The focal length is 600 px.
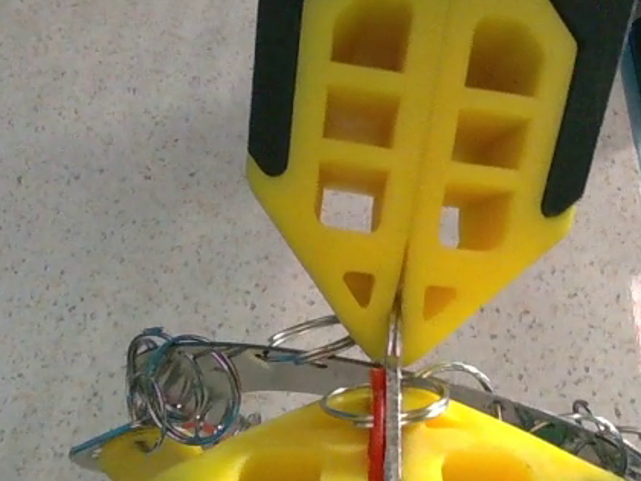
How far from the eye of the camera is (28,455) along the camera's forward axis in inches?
13.32

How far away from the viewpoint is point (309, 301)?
34.9 cm

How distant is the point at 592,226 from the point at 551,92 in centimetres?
28.5

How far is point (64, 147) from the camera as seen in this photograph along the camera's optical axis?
44.5cm

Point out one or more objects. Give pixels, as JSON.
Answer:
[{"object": "keyring", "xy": [322, 322]}]

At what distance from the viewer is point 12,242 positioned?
41.0 centimetres

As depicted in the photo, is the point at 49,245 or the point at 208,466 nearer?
the point at 208,466

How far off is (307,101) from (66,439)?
0.32 meters

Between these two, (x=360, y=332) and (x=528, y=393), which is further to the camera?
(x=528, y=393)

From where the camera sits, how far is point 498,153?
88mm

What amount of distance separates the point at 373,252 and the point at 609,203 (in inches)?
11.84

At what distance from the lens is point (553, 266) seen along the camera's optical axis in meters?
0.33

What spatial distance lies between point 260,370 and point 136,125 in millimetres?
351

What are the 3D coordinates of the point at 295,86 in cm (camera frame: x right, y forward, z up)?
(-0.3, 8.2, 2.1)

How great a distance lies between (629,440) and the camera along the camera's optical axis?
281mm

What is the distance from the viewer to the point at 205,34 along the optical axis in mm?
477

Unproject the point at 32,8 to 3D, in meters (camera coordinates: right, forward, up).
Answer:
(-0.252, 0.533, 0.205)
